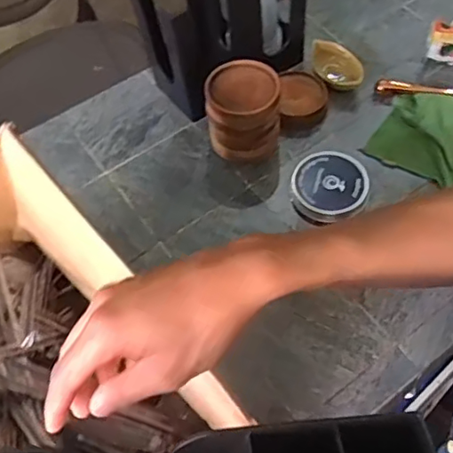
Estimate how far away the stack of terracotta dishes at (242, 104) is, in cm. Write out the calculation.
Endpoints: (244, 58), (243, 162)
True span ~ 14.5 cm
Apparent span = sqrt((244 - 243)**2 + (162 - 58)**2) = 104 px
Focal length ~ 580 px
Distance = focal length * true span / apparent span = 580 * 14.5 / 104 = 80.9 cm
